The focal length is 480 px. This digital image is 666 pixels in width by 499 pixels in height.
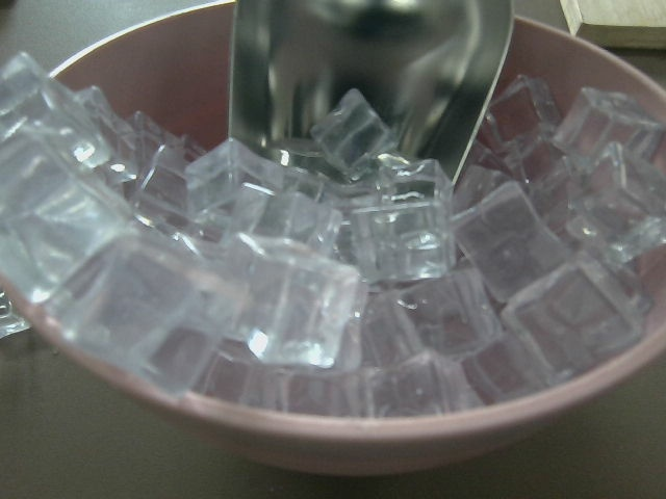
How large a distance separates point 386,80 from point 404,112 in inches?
0.58

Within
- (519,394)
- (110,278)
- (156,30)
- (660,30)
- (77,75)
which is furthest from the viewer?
(660,30)

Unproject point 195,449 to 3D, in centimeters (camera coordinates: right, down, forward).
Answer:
(-5.7, 8.1, 19.8)

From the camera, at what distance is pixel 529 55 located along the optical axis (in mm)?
193

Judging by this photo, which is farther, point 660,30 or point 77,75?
point 660,30

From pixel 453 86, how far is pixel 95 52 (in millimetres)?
133

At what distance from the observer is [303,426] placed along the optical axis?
0.277ft

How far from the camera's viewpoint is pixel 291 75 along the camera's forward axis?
0.199 m

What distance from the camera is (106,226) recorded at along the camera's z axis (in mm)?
104

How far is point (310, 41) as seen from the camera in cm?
19.4

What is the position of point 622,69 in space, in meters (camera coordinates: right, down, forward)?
(0.098, -0.062, 0.163)

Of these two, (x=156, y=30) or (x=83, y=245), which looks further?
(x=156, y=30)

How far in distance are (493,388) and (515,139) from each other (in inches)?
4.19

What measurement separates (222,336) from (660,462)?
0.188 meters

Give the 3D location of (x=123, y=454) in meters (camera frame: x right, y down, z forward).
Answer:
(-0.086, 0.083, 0.198)

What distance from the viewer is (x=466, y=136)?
193mm

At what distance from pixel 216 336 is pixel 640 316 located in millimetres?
98

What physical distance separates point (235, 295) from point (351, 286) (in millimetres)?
31

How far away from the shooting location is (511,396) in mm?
124

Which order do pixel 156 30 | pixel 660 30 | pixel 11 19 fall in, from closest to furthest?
pixel 156 30 < pixel 660 30 < pixel 11 19

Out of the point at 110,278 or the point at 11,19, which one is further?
the point at 11,19

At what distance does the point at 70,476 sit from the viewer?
194 millimetres

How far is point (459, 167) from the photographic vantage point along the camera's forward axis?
0.191 metres
